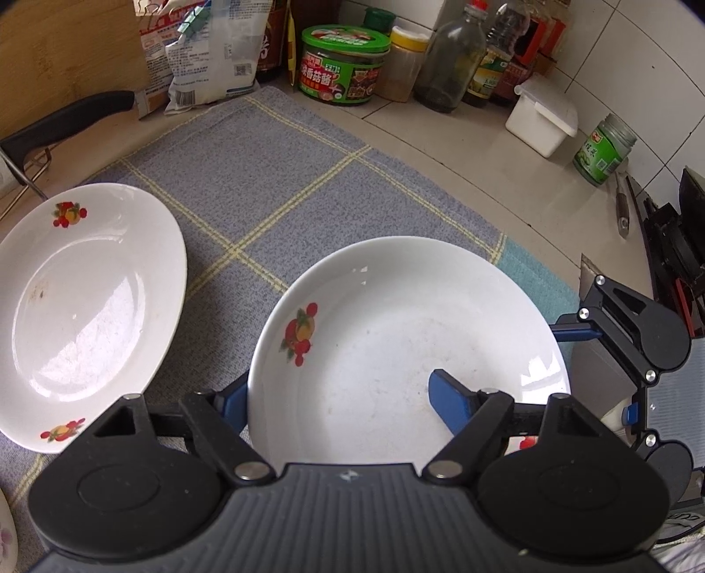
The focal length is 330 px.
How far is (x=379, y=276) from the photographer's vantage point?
162 millimetres

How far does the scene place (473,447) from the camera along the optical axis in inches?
2.58

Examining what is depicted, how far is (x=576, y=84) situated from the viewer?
51.9 centimetres

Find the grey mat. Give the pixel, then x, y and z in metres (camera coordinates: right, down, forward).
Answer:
(273, 176), at (-0.061, -0.096, 0.250)

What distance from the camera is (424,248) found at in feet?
0.54

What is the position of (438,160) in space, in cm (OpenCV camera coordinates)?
(9.5, -14.3, 31.9)

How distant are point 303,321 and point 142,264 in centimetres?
12.4

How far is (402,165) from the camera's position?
288 millimetres

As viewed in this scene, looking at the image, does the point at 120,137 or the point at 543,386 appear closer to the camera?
the point at 543,386

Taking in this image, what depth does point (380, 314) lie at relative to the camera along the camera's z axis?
16.6 centimetres

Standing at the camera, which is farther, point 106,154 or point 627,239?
point 627,239

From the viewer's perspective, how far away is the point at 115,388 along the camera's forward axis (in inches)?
5.45

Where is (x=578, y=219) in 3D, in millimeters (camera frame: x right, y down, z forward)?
(306, -101, 352)

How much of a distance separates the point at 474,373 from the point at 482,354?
0.01 meters

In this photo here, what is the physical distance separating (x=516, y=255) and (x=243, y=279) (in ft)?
0.76

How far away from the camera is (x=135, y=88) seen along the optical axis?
20.8 cm

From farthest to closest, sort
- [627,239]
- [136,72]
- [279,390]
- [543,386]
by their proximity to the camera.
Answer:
1. [627,239]
2. [136,72]
3. [543,386]
4. [279,390]

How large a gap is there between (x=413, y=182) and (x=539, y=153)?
0.30 m
